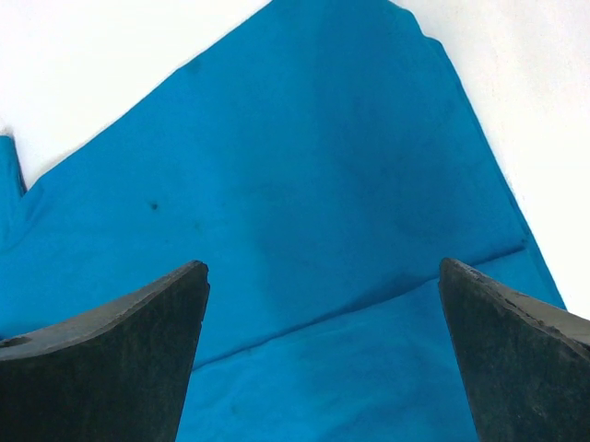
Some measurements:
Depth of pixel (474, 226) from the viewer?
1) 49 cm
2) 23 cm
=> 2) 23 cm
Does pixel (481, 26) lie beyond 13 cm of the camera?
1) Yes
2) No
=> 1) Yes
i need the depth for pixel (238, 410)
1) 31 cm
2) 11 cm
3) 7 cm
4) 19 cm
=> 1) 31 cm
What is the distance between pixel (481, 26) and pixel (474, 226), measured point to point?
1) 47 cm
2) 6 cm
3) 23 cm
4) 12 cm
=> 4) 12 cm
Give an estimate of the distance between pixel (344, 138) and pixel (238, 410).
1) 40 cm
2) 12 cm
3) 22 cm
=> 3) 22 cm
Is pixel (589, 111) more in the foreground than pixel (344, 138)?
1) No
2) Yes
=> 2) Yes
